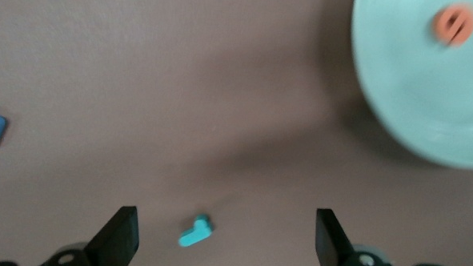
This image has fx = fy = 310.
Prompt: What left-right and up-down translation of the end effector aligns it with the green plate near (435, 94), leaving depth alone, in inches? A rough figure will do.
Response: Right 6 in, up 2 in.

